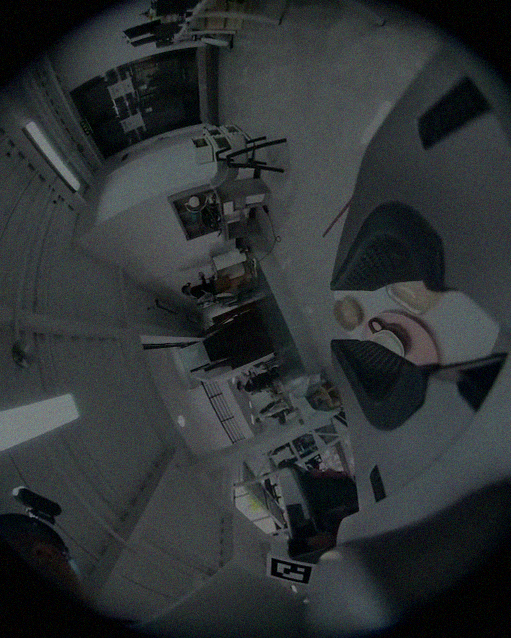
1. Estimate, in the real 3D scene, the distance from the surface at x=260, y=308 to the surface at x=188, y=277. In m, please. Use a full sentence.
The direct distance between the surface at x=260, y=308 and the surface at x=188, y=277 works out to 2.26m.
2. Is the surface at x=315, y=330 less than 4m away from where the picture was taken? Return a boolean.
True
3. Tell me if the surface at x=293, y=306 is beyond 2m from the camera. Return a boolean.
True
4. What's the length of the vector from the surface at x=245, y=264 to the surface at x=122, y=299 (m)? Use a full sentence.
The direct distance between the surface at x=245, y=264 and the surface at x=122, y=299 works out to 2.90m.
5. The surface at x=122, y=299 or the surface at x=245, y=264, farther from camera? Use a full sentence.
Of the surface at x=122, y=299 and the surface at x=245, y=264, the more remote from the camera is the surface at x=245, y=264.
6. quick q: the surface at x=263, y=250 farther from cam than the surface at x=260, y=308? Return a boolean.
False
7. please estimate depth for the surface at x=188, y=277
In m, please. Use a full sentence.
The depth of the surface at x=188, y=277 is 4.04m.
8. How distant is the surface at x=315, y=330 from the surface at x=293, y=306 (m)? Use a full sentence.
The surface at x=315, y=330 lies at a distance from the surface at x=293, y=306 of about 0.60m.
